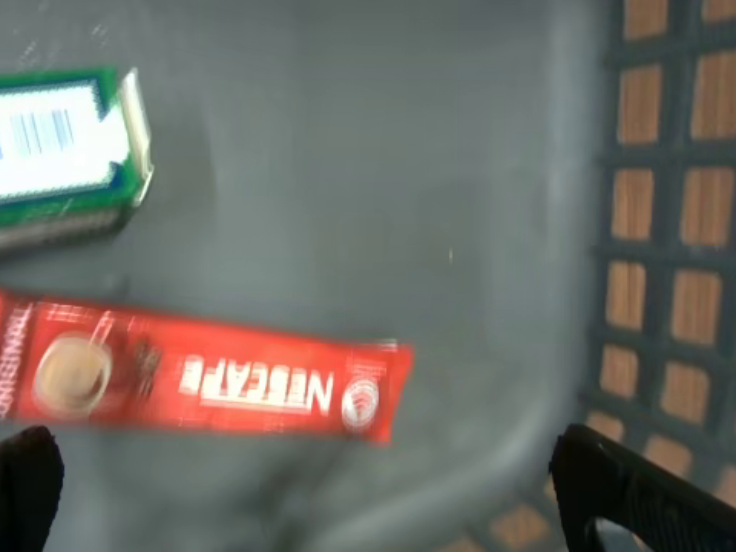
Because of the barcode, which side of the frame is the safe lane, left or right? right
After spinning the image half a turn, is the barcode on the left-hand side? no
